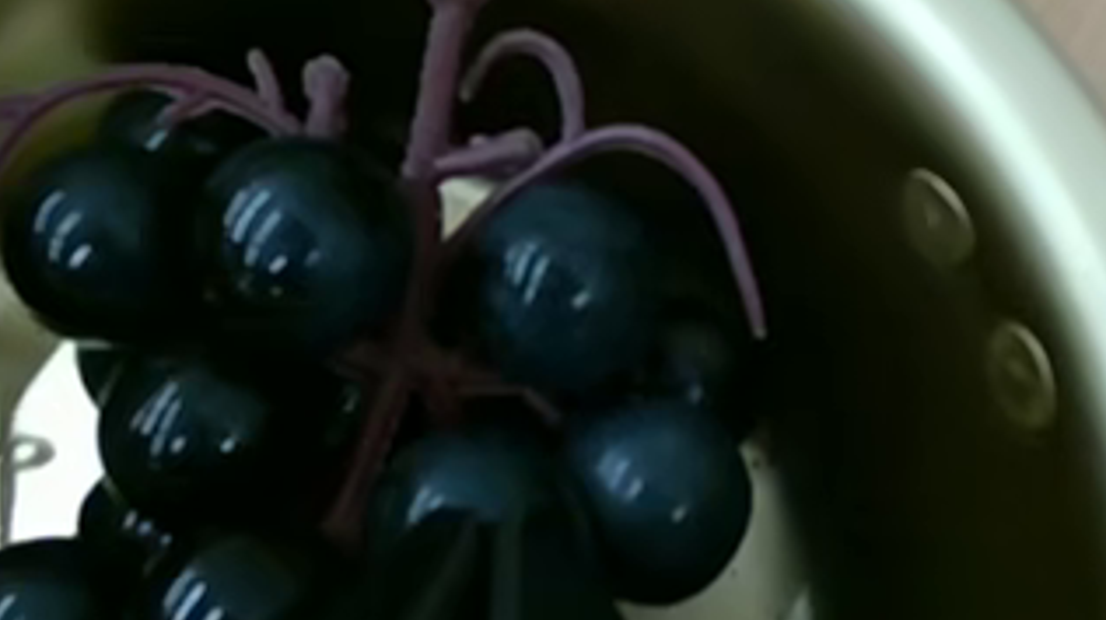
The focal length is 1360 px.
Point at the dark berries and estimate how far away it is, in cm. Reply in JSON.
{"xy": [309, 345], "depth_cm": 12.7}
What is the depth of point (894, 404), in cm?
13.8
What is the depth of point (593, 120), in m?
0.150
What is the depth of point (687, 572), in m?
0.128
